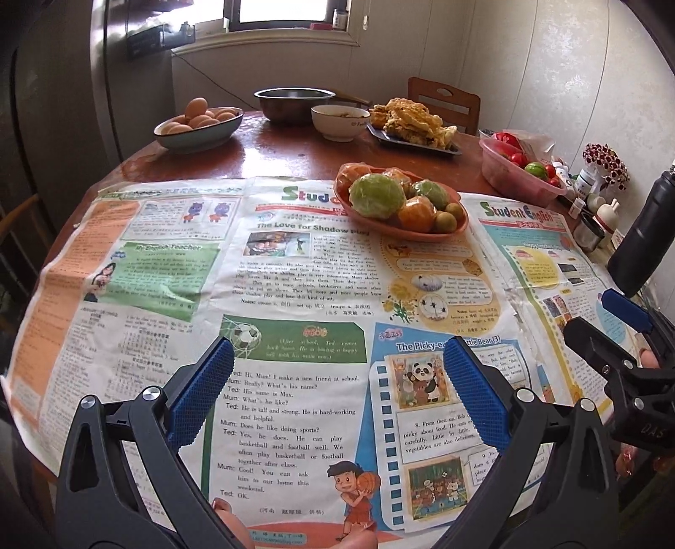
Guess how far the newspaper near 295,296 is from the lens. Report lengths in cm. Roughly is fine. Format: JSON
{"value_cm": 20}
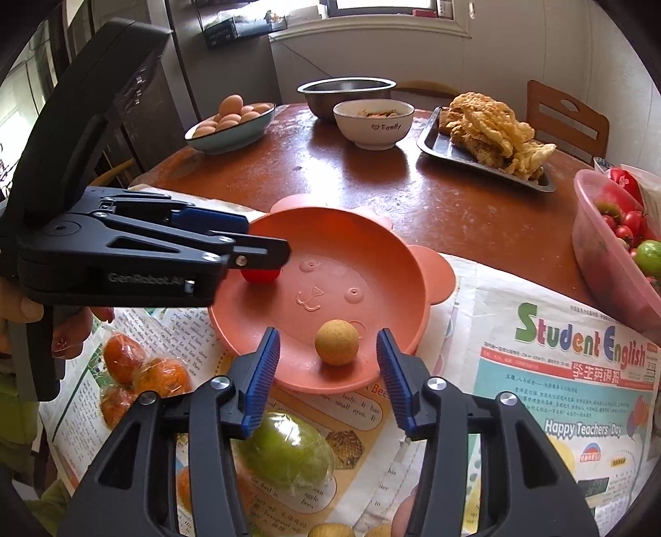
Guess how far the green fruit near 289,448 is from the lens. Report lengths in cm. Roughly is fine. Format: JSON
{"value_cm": 9}
